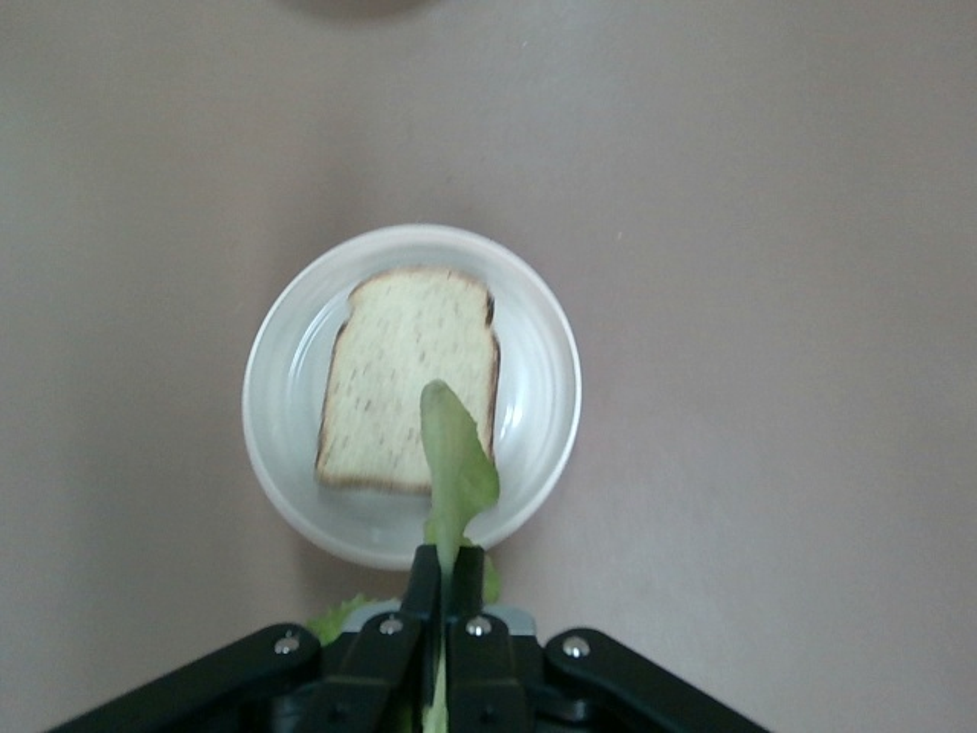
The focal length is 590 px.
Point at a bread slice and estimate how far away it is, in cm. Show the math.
Pixel: (415, 329)
Edges: (401, 491), (419, 267)
Size in the image = √((419 - 401)² + (491 - 267)²) = 225 px
Physical size ≈ 13.5 cm
Depth = focal length × physical size / size in the image = 590 × 13.5 / 225 = 35.4 cm
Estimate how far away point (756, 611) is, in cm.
32.9
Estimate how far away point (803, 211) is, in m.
0.374
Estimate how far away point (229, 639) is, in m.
0.346
